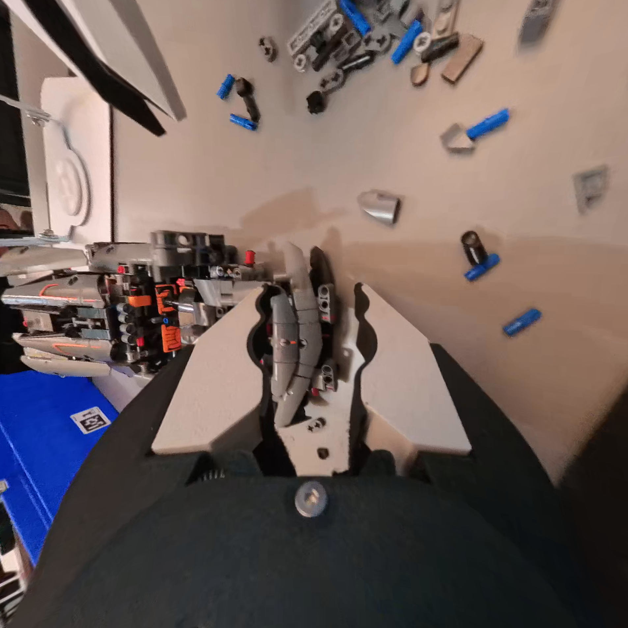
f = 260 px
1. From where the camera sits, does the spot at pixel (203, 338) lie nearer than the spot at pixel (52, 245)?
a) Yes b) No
a) Yes
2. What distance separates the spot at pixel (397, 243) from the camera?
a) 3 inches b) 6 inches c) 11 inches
b) 6 inches
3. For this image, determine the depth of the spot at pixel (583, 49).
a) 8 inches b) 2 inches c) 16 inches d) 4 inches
d) 4 inches
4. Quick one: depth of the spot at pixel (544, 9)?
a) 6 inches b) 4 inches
b) 4 inches
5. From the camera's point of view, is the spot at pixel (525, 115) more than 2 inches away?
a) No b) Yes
b) Yes
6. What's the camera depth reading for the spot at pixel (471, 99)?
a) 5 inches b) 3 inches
a) 5 inches
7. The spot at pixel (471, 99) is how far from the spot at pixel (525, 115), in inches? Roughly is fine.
1 inch.
